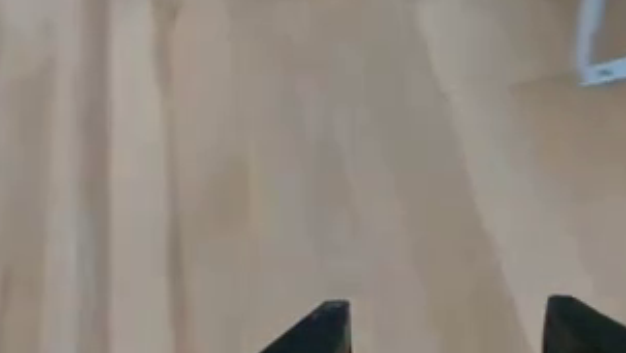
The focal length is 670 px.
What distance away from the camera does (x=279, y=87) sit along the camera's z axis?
486 mm

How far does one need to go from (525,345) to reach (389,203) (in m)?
0.121

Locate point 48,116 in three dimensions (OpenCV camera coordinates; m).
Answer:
(-0.194, -0.044, 0.519)

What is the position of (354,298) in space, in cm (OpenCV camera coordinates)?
(2.5, 7.1, 38.6)

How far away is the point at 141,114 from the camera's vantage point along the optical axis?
0.500 meters

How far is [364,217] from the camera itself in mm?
414

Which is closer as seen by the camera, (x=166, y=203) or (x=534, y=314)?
(x=534, y=314)

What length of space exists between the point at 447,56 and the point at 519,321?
0.199 metres

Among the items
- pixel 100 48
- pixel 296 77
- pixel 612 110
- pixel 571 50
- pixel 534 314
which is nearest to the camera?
pixel 534 314

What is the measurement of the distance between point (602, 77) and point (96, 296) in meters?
0.354

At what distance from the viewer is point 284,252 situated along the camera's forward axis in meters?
0.413

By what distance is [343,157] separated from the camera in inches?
17.37

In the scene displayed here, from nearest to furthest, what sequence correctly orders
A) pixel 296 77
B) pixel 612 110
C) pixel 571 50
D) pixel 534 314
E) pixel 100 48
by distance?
pixel 534 314 → pixel 612 110 → pixel 571 50 → pixel 296 77 → pixel 100 48

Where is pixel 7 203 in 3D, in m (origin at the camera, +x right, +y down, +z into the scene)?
(-0.210, 0.019, 0.483)

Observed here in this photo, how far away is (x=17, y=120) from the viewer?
1.721ft

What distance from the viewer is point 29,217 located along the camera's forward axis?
471 mm

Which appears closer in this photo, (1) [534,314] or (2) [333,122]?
(1) [534,314]

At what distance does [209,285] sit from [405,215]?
0.417 feet

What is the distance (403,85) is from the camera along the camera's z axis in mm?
463

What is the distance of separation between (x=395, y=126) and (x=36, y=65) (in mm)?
298

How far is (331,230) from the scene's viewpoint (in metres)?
0.414

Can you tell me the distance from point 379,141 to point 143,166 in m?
0.163

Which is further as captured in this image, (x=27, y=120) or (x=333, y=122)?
(x=27, y=120)
